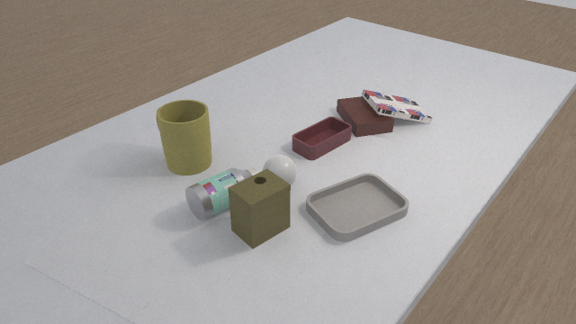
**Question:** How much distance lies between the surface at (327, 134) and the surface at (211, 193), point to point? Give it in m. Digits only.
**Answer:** 0.308

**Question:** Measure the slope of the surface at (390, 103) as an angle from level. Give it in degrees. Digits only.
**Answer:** 18

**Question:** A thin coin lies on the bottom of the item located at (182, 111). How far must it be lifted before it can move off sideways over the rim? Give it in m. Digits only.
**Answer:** 0.097

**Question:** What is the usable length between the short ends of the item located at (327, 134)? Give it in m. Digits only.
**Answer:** 0.106

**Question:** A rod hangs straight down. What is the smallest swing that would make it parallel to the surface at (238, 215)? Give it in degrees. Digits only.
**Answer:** 0

